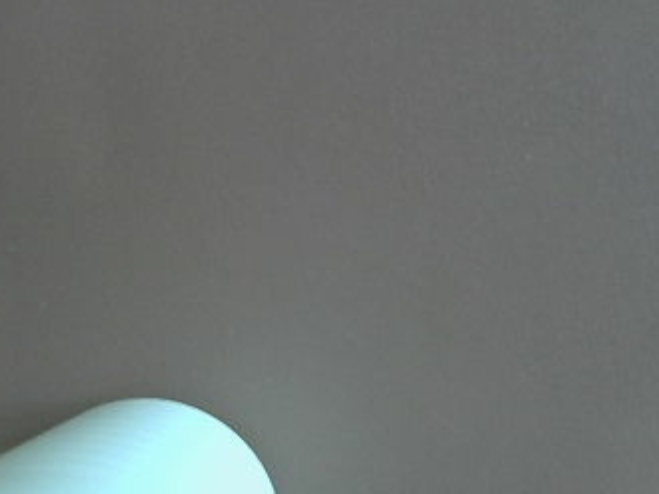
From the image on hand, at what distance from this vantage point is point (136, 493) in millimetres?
140

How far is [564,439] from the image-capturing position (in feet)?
0.662

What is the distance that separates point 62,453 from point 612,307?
0.376 feet

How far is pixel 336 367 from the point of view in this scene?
0.201 metres

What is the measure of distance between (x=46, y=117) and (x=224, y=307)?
5.6 cm

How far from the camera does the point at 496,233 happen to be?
7.73 inches

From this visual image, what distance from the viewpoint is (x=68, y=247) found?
0.199 m

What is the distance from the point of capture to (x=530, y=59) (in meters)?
0.192

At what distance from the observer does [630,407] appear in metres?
0.200

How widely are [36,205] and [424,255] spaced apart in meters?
0.084

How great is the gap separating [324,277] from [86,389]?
58 mm

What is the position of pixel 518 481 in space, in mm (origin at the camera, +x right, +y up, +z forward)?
(41, -50, 203)

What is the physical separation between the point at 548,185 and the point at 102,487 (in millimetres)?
109

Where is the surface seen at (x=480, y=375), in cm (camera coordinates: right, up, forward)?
(3.2, -2.7, 20.0)

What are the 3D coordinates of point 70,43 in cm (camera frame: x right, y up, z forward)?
(-5.5, 4.3, 19.3)

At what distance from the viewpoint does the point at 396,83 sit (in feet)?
0.633

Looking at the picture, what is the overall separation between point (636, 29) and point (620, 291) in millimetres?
54

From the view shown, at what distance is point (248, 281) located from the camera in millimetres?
199
